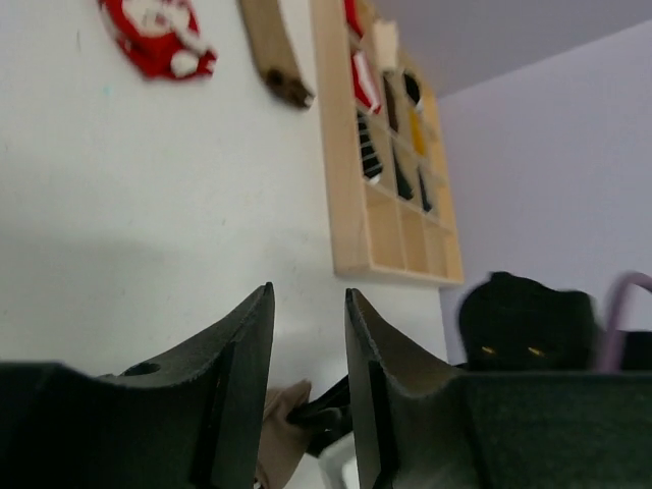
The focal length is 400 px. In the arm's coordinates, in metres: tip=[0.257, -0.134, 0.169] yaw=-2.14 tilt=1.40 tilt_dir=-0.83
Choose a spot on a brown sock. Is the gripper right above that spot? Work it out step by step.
Brown sock: at (272, 51)
Going straight down, the gripper lands at: (79, 329)
Gap right in the image ≈ 0.122 m
Gap up in the image ≈ 0.324 m
Image right, in the arm's axes = (cos(yaw), sin(yaw)) = (cos(-2.14), sin(-2.14)) = (-0.539, -0.842)
Image up, in the arm's axes = (-sin(yaw), cos(yaw)) = (0.842, -0.539)
Move = gap right · image right + gap up · image up = 0.122 · (-0.539, -0.842) + 0.324 · (0.842, -0.539) = (0.207, -0.277) m
New position = tip + move = (0.257, -0.134) + (0.207, -0.277) = (0.464, -0.411) m
Distance to move = √(0.207² + (-0.277)²) = 0.346 m
Lined up (within 0.02 m)? 0.346 ≥ 0.02, so no
